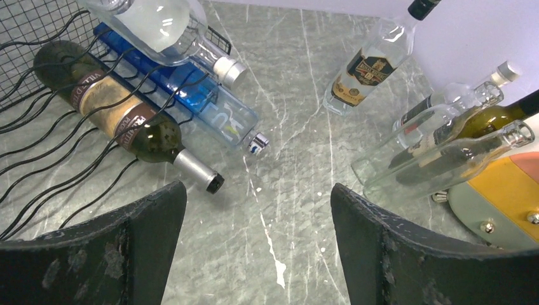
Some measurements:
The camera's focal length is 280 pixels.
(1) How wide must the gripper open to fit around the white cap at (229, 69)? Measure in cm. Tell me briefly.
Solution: Side to side, the width of the white cap at (229, 69) is about 3.7 cm.
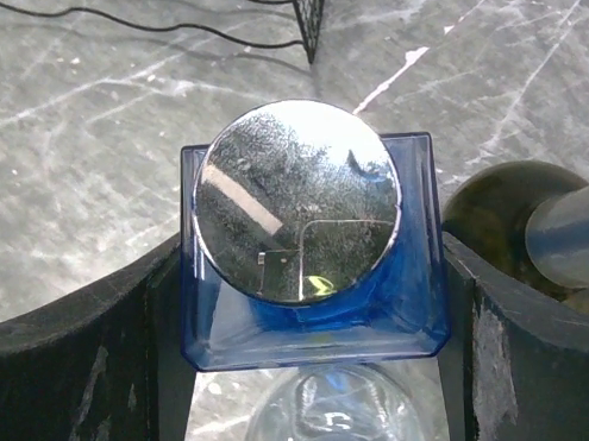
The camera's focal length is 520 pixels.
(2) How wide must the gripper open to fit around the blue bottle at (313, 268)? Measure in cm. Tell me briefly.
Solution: Side to side, the width of the blue bottle at (313, 268) is about 6.0 cm.
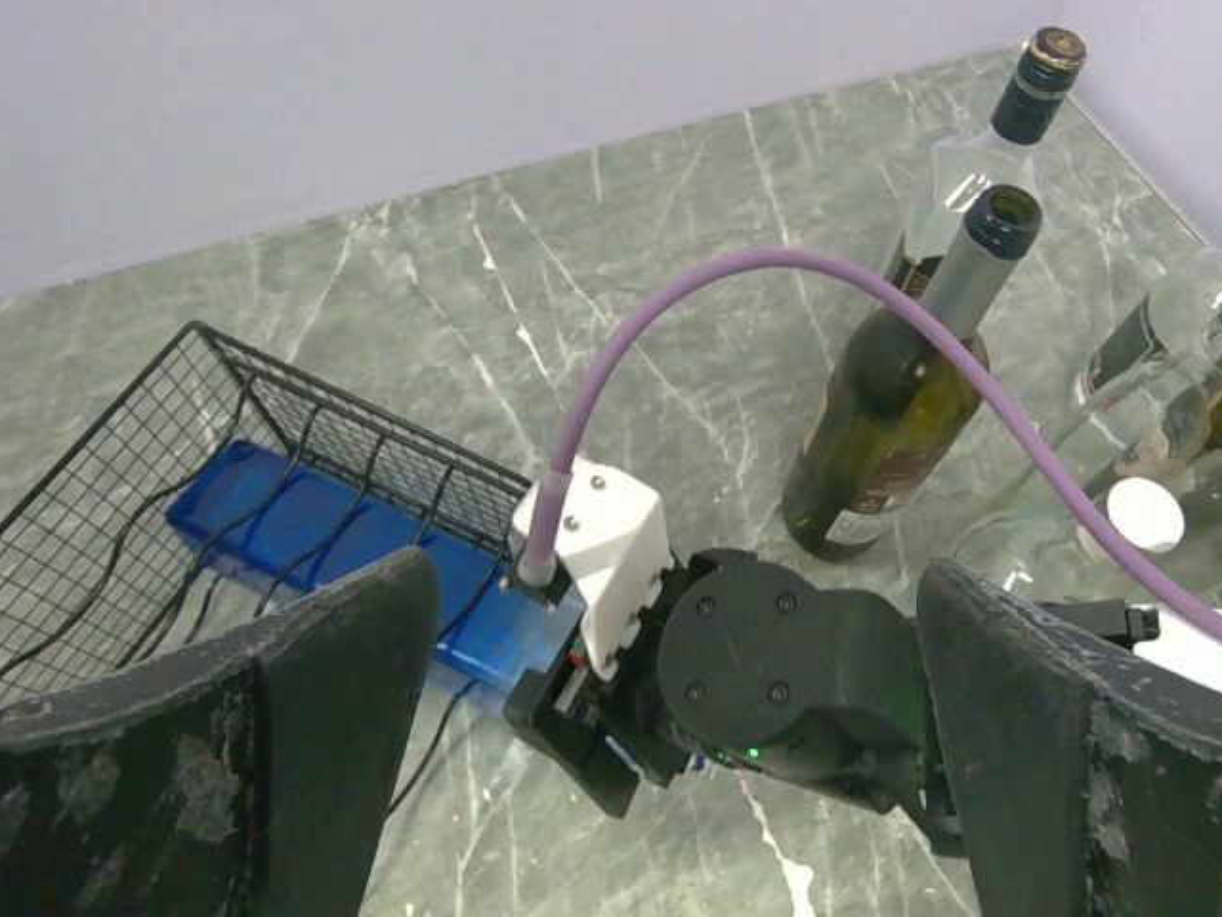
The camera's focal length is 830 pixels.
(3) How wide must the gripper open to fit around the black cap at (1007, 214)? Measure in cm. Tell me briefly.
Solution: Side to side, the width of the black cap at (1007, 214) is about 2.7 cm.
